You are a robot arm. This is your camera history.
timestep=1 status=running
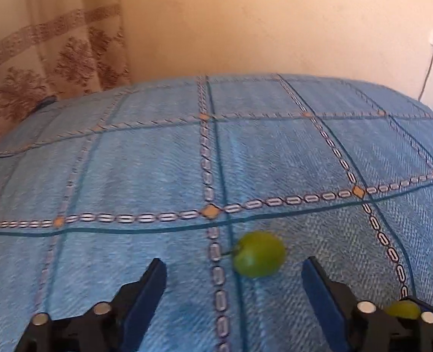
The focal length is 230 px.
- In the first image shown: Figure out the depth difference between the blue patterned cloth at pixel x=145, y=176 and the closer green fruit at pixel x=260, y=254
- The gap is 73 millimeters.
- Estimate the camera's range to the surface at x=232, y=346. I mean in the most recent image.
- Close to 101 millimeters.
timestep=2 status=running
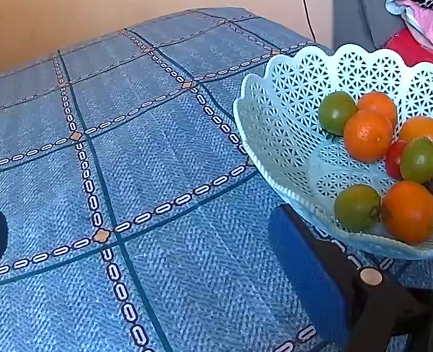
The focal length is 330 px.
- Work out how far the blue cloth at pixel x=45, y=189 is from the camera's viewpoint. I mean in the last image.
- About 249 millimeters from the camera.
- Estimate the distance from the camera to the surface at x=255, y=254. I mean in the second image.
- About 200 millimeters from the camera.
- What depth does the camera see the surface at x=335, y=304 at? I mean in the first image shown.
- The camera is 69 millimeters from the surface at x=335, y=304.
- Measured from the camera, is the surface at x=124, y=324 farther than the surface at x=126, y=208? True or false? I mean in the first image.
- false
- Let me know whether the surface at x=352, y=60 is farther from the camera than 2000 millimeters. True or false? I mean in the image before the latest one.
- false
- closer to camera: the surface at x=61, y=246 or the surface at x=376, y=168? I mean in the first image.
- The surface at x=61, y=246 sits closer.
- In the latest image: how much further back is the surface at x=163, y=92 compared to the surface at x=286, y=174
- 116 millimeters.
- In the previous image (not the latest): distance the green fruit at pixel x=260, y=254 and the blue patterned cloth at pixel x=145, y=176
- Around 119 millimeters, point to point.
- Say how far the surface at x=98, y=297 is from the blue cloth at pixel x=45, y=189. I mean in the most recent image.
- About 117 millimeters, straight-line.
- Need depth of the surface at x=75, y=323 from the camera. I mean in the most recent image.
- Roughly 169 millimeters from the viewpoint.
